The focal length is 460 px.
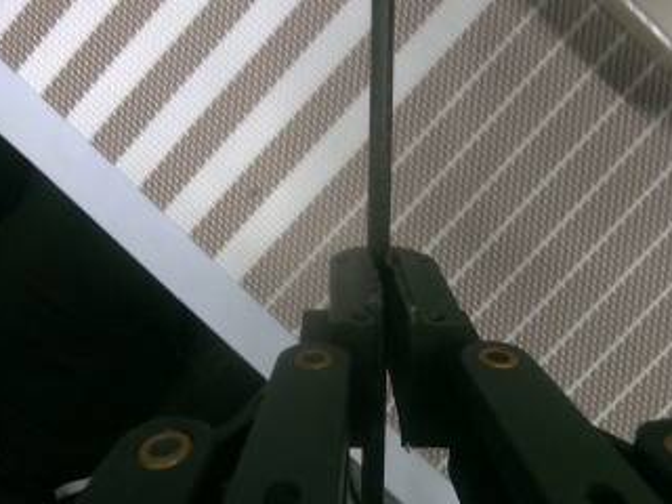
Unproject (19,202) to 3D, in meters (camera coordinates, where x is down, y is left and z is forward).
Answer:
(-0.037, 0.237, 0.339)

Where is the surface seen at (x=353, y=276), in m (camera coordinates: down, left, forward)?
(0.005, -0.004, 0.095)

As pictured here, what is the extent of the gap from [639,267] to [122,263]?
28.1 cm

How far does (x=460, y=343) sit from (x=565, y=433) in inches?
0.91

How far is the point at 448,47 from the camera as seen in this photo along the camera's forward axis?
0.467ft

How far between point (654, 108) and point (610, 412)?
97 millimetres

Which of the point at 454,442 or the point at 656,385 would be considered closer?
the point at 454,442

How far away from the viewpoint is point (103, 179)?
0.151 m

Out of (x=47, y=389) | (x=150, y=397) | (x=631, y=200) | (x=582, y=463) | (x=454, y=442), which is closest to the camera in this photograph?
(x=582, y=463)

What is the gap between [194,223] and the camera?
0.150m

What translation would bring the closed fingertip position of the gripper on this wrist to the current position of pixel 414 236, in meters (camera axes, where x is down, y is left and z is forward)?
(-0.012, -0.016, 0.034)

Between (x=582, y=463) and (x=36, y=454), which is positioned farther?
(x=36, y=454)

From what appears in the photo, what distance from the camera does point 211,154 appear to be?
148mm

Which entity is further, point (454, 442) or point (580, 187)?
point (580, 187)

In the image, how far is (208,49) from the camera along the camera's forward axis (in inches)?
5.77

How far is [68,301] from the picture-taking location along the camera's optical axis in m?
0.295

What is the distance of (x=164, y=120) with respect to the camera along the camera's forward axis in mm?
148

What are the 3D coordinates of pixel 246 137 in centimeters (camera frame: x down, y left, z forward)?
(-3.7, 2.9, 14.7)

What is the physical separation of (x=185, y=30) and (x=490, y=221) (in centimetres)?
11.5

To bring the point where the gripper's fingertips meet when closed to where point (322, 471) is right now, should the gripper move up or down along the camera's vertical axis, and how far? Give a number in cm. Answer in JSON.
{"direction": "down", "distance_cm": 1.7}

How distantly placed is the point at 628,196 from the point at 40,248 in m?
0.323

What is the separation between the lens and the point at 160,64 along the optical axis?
148mm

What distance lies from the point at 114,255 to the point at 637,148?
0.935ft

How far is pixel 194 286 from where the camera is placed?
0.494 feet

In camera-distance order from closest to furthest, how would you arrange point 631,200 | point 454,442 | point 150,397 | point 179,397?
point 454,442
point 631,200
point 150,397
point 179,397

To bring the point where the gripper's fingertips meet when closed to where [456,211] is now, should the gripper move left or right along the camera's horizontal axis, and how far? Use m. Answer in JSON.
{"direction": "right", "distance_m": 0.030}

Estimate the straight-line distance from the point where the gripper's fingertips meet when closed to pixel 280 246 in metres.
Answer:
0.046
